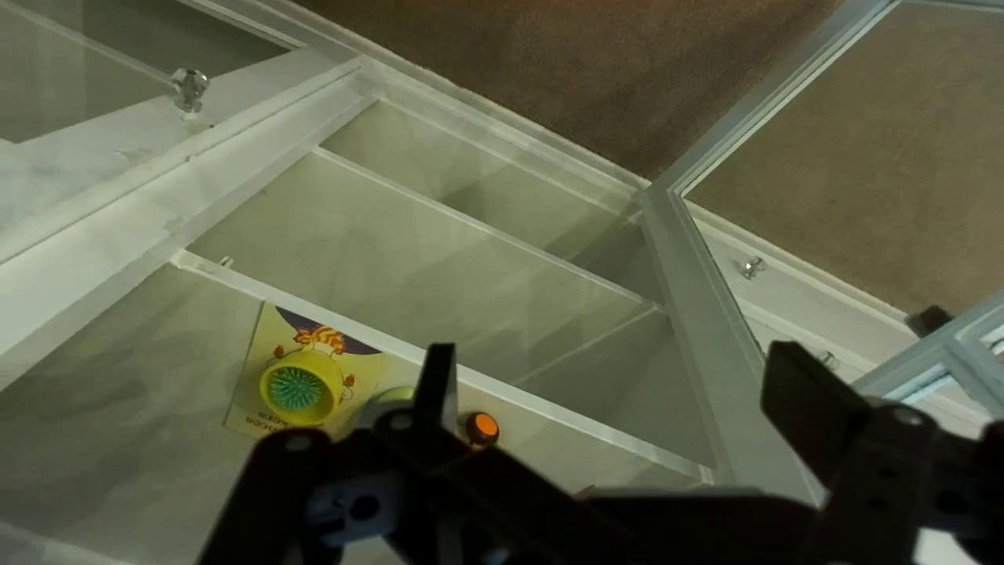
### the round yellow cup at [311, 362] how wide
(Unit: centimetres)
I'd put it at 6.0 cm.

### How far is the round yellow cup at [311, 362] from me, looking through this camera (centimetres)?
It's about 43.0 cm away.

